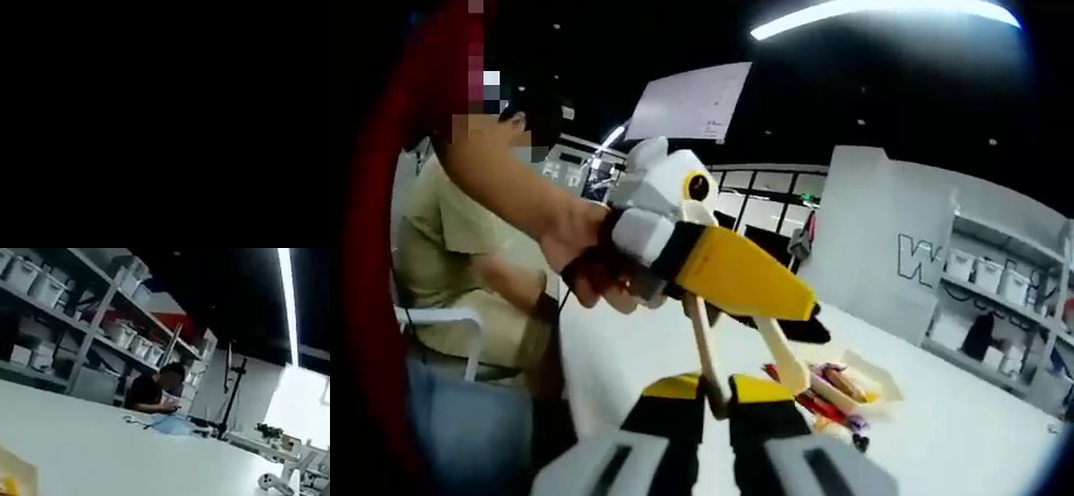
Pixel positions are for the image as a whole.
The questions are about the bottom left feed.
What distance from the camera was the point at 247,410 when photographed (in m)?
5.343

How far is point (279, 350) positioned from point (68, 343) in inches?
170.49

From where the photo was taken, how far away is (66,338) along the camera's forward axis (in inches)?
115.89

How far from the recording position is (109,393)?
276.1 cm

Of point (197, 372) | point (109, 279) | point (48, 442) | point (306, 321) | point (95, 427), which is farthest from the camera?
point (197, 372)

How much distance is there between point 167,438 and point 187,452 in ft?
0.748

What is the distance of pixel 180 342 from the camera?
4008mm

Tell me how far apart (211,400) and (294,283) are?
128.13 inches

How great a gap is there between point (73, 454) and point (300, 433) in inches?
204.28

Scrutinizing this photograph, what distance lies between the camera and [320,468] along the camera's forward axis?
3.729 metres

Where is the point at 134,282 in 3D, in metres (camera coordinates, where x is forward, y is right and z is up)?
(2.892, -0.418, 1.033)

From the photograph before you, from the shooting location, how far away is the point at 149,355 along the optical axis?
349.8 centimetres

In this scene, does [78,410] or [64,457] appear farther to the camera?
[78,410]

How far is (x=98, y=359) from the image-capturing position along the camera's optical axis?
3396 mm

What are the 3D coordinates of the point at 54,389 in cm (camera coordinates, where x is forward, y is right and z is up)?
(263.1, -124.1, -13.8)

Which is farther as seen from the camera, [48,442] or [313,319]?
[313,319]

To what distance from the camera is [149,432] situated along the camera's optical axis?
117.2 cm
